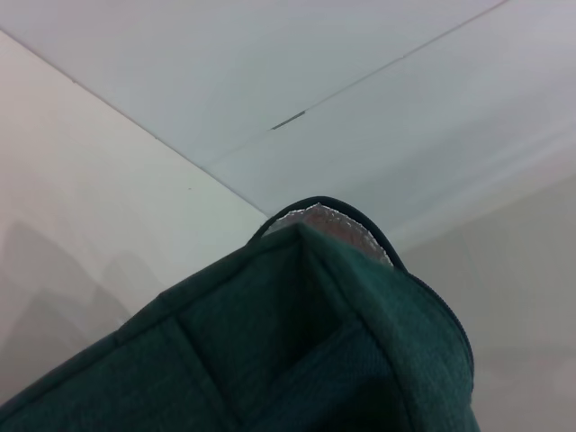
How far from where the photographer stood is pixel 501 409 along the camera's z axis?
4.717ft

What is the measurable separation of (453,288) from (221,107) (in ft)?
3.639

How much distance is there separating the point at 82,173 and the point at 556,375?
4.577ft

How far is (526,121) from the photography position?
0.922 m

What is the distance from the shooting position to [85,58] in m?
0.432

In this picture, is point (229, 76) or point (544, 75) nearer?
point (229, 76)

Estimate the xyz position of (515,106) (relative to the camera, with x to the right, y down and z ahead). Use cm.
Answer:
(35.5, -17.1, 84.5)

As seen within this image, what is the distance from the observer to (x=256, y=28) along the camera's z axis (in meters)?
0.470

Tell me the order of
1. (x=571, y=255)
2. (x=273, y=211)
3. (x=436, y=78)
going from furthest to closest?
(x=571, y=255)
(x=273, y=211)
(x=436, y=78)

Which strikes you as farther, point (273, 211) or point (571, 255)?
point (571, 255)

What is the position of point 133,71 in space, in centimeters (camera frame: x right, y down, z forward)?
(-12.5, -12.4, 46.6)

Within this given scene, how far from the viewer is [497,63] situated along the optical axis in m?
0.688

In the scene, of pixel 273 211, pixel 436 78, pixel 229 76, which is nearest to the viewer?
pixel 229 76

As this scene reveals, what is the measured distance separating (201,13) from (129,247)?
0.191m

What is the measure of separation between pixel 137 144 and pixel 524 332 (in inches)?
49.56

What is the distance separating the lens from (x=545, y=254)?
4.753 feet

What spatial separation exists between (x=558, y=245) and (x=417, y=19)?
111.0 cm

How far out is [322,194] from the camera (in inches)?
35.39

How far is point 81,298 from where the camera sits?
0.332m

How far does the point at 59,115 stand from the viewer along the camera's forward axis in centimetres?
40.3

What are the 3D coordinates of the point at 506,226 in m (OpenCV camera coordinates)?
(0.599, 0.021, 1.478)

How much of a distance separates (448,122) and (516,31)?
0.647 feet

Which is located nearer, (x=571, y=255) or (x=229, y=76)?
(x=229, y=76)
